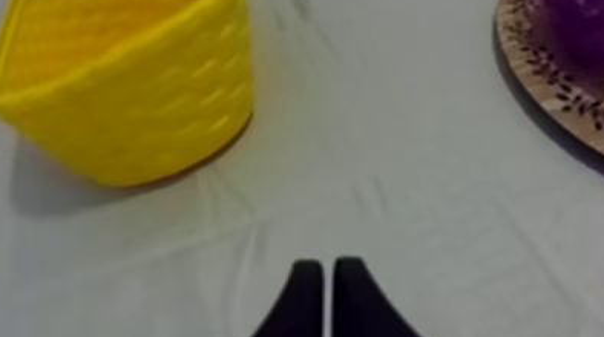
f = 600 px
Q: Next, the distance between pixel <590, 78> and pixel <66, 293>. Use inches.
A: Approximately 15.2 inches
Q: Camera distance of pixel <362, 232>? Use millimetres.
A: Approximately 351 millimetres
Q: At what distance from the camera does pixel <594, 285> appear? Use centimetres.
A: Approximately 28.1 centimetres
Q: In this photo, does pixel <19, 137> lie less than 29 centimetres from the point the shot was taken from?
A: No
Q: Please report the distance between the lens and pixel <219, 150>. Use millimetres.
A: Approximately 434 millimetres
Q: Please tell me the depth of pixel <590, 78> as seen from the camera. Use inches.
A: Approximately 14.1 inches
